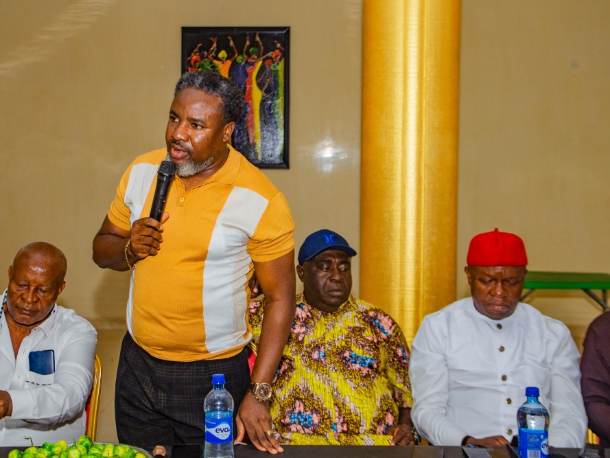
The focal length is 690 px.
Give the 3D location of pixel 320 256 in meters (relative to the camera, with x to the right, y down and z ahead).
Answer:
(0.07, 0.13, 3.25)

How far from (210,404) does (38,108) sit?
14.6 ft

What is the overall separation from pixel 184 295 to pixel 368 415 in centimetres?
113

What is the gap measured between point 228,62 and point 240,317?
12.5 feet

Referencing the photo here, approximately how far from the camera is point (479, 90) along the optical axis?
5808 mm

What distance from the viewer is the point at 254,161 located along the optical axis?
5.79 meters

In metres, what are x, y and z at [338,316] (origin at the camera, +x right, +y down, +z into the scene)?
(0.15, 0.40, 3.16)

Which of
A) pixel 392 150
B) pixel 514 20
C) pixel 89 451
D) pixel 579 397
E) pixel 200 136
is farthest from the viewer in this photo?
pixel 514 20

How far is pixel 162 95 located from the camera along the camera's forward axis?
5.83m

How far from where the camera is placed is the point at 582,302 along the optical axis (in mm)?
5878

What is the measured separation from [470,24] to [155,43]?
8.66ft

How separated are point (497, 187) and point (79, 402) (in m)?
4.33

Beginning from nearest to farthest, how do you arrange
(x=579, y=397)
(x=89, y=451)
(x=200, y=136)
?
(x=89, y=451) < (x=200, y=136) < (x=579, y=397)

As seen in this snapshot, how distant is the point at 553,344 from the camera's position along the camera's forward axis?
2.82m

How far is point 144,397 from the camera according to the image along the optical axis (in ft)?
7.46

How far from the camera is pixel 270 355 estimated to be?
7.34 feet

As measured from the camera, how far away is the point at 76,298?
5873 mm

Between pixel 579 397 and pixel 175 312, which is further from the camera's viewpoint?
pixel 579 397

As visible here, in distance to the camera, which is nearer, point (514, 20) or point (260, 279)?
point (260, 279)

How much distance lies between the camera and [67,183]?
231 inches

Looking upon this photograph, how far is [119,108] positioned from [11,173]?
109 centimetres

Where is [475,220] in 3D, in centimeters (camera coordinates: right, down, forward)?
(144, -8, 586)

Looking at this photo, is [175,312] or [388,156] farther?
[388,156]
